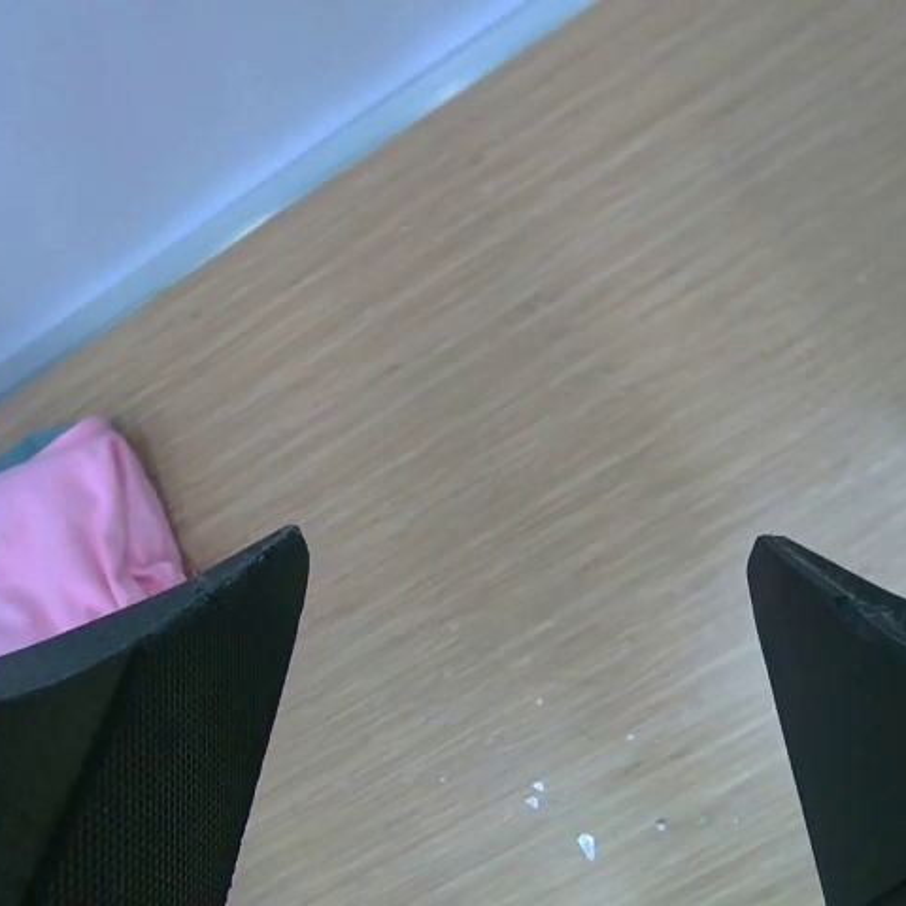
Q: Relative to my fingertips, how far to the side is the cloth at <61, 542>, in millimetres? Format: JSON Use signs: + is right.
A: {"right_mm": -297}
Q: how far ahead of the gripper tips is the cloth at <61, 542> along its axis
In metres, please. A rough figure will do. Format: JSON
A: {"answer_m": 0.17}
